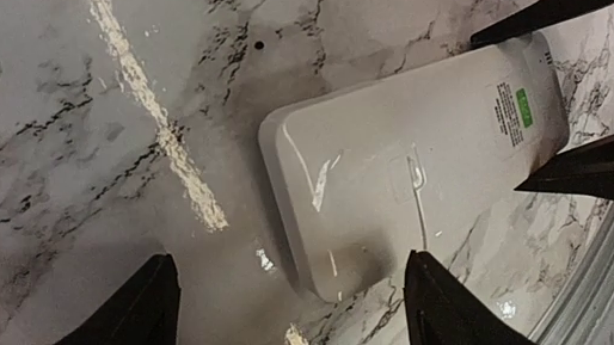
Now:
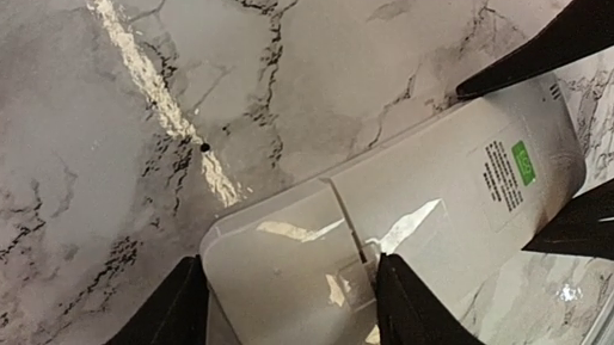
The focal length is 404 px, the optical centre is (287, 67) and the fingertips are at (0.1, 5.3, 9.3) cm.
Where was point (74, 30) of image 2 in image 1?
out of view
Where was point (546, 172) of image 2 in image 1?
[540, 122]
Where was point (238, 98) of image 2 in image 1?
[291, 8]
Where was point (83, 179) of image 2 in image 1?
[138, 60]
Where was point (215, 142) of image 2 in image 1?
[268, 42]
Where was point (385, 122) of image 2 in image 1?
[408, 54]
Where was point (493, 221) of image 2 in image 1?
[501, 151]
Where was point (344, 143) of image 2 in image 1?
[375, 65]
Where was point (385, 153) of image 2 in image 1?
[418, 70]
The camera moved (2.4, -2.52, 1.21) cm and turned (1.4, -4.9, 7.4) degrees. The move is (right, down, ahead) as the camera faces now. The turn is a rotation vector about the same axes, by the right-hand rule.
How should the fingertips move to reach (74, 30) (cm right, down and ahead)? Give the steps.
Same point in image 1: out of view, so can't triangulate
Estimated depth ≈ 10.6 cm
Right of the camera ≈ -6.2 cm
Down from the camera ≈ -1.1 cm
Offset = (right, down, depth) - fingertips = (-6.2, -1.1, 10.6) - (0.1, 5.3, 9.3) = (-6.3, -6.4, 1.3) cm
Would closing now pinch that exact spot? no
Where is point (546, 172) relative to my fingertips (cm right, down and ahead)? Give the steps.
Same point in image 1: (540, 122)
Lens distortion: too large to triangulate
Estimated depth ≈ 11.9 cm
Right of the camera ≈ 9.2 cm
Down from the camera ≈ 3.7 cm
Offset = (right, down, depth) - fingertips = (9.2, 3.7, 11.9) - (0.1, 5.3, 9.3) = (9.1, -1.6, 2.6) cm
Would closing now pinch that exact spot? no
